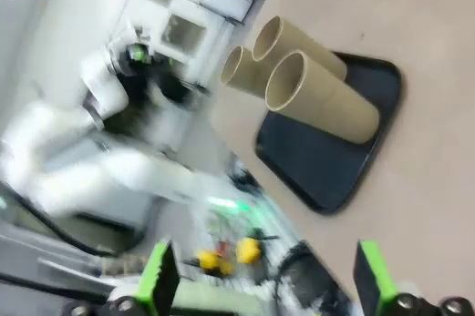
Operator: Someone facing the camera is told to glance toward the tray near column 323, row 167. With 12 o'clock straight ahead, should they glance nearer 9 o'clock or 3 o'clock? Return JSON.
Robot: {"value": "9 o'clock"}
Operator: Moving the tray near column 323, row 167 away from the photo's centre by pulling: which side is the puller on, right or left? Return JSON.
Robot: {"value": "right"}
